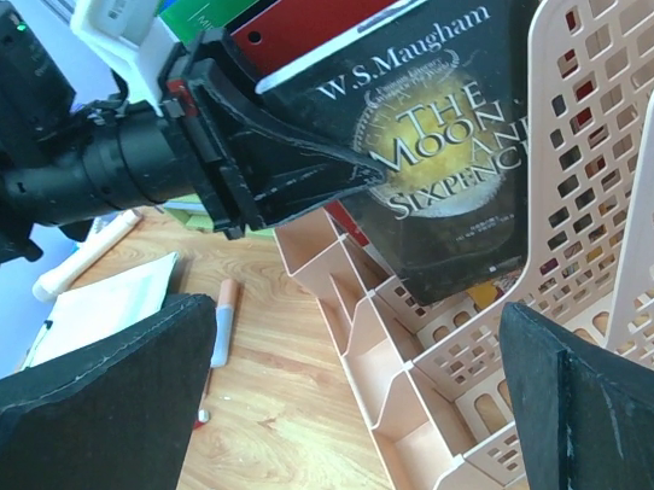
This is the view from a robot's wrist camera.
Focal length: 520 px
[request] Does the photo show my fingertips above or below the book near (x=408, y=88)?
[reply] below
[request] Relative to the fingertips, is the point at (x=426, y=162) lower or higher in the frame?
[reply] higher
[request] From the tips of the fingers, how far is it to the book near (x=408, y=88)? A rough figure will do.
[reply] roughly 7 inches
